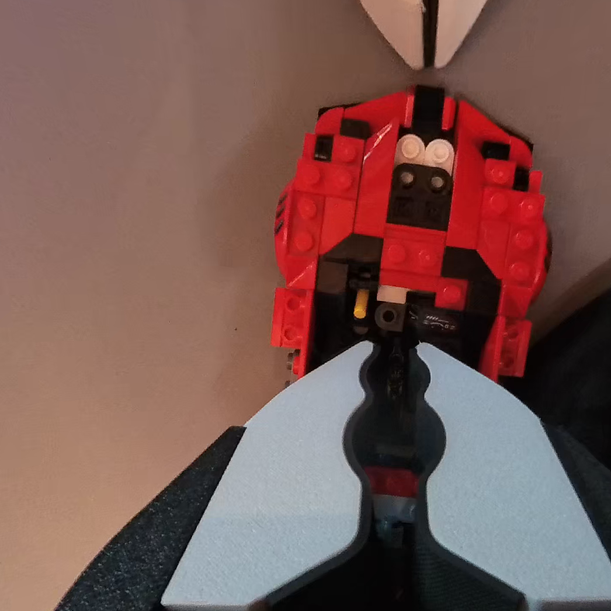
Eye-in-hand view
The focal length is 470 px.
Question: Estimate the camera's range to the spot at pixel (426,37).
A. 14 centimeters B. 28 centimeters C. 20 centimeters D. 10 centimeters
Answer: A.

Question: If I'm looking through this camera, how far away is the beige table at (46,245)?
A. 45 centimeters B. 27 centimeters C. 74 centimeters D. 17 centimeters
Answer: D.

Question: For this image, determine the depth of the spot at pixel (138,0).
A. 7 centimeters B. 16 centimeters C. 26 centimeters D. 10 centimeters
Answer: B.

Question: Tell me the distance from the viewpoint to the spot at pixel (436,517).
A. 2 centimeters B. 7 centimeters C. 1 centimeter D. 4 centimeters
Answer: B.

